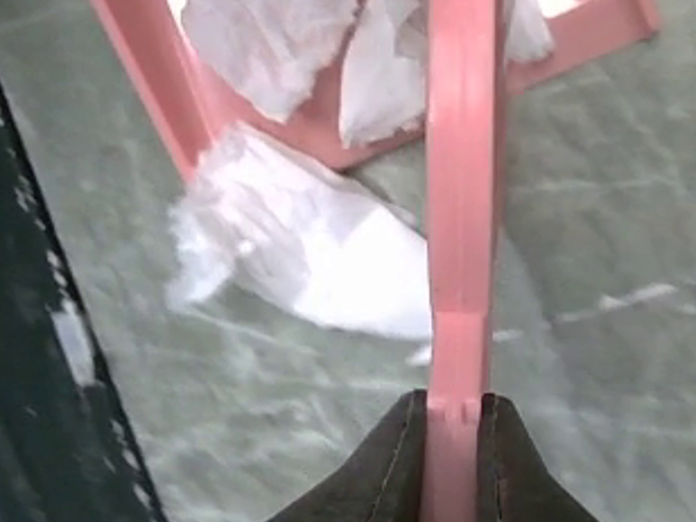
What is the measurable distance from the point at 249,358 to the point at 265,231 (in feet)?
0.168

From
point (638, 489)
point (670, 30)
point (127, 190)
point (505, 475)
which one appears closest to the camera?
point (505, 475)

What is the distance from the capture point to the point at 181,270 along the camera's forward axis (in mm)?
300

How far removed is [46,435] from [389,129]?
0.166 metres

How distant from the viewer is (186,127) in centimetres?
28.3

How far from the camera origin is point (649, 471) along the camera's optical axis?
26.8 cm

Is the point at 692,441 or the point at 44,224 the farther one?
the point at 44,224

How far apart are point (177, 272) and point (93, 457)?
0.247 ft

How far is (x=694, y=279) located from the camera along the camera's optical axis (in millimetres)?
256

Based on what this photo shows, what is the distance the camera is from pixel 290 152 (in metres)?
0.272

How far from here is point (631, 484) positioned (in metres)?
0.270

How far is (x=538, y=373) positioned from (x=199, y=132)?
129mm

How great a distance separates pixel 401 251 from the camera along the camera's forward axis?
0.902 ft

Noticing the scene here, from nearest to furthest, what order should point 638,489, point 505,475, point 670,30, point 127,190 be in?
1. point 505,475
2. point 670,30
3. point 638,489
4. point 127,190

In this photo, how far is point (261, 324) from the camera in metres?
0.301

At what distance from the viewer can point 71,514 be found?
33.1cm

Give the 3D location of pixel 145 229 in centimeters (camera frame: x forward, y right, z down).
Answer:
(30.8, -6.6, -1.0)

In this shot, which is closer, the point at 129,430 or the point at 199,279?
the point at 199,279

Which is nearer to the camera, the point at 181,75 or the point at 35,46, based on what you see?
the point at 181,75

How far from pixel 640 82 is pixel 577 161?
29 mm

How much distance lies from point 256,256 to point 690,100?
13.7 centimetres

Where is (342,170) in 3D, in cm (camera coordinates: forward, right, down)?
(28.4, -0.1, -2.8)

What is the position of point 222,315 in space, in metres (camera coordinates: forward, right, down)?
(0.304, -0.041, 0.018)
